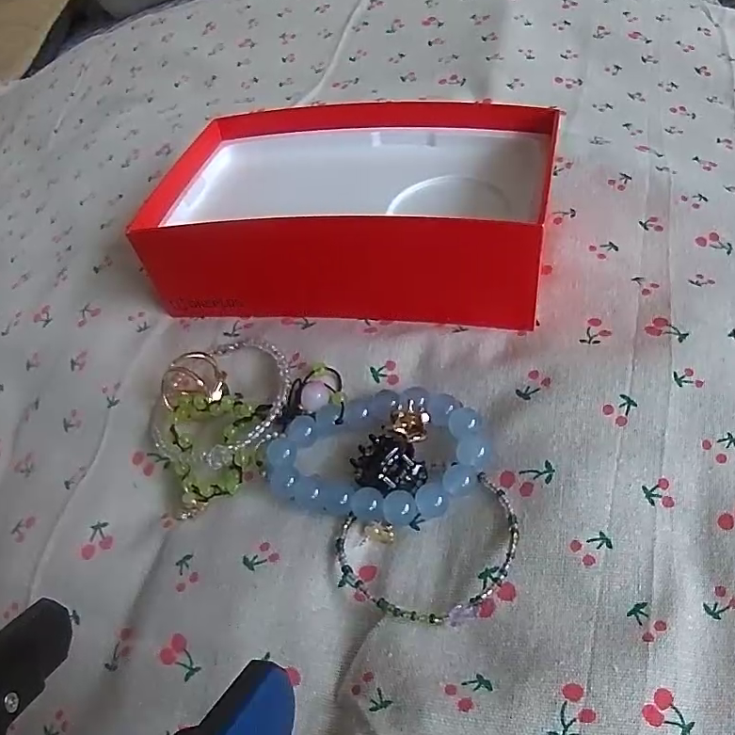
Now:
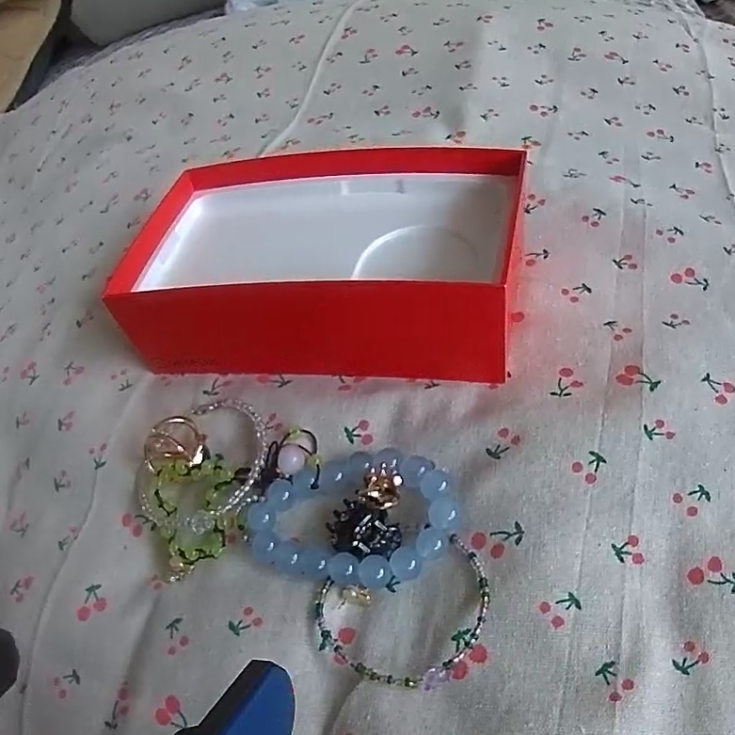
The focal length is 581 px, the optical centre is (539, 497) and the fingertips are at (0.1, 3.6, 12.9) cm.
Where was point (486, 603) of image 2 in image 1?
[515, 540]
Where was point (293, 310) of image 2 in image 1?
[324, 246]
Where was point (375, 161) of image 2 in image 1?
[407, 114]
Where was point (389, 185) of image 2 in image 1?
[420, 138]
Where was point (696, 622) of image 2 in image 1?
[727, 567]
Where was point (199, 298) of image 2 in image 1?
[227, 233]
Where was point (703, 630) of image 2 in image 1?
[734, 575]
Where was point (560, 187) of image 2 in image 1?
[586, 153]
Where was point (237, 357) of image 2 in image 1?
[261, 298]
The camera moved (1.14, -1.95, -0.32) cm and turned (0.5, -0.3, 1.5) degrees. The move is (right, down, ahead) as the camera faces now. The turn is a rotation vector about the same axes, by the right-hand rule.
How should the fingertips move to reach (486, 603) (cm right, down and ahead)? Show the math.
In image 1: (515, 540)
Lens distortion: small
Without the rotation = (515, 540) rotated by (-0.5, 0.3, -1.5) degrees = (519, 546)
Disparity in y = 546 - 603 = -57 px
Pixels from centre = 546 - 497 = 49 px
Depth = (focal length * move down - pixels from centre * move ahead) / disparity = (581 * (-1.95) - 49 * (-0.32)) / (-57) = (-1132.95 - (-15.68)) / (-57) = -1117.27 / (-57) = 19.6 cm
Right of the camera = (x - centre x) * depth / focal length = (486 - 539) * 19.6 / 581 = -1.8 cm
Down from the camera = (y - centre y) * depth / focal length = (603 - 497) * 19.6 / 581 = 3.6 cm
From the fingertips = (right, down, depth) - fingertips = (-1.8, 3.6, 19.6) - (0.1, 3.6, 12.9) = (-1.9, 0.0, 6.7) cm
Between the fingers? no
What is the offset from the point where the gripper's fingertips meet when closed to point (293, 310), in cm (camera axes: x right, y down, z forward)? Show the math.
In image 1: (324, 246)
Lens distortion: too large to triangulate
Estimated depth ≈ 19.7 cm
Right of the camera ≈ -9.3 cm
Down from the camera ≈ -7.1 cm
From the fingertips = (right, down, depth) - fingertips = (-9.3, -7.1, 19.7) - (0.1, 3.6, 12.9) = (-9.4, -10.7, 6.8) cm
Between the fingers? no
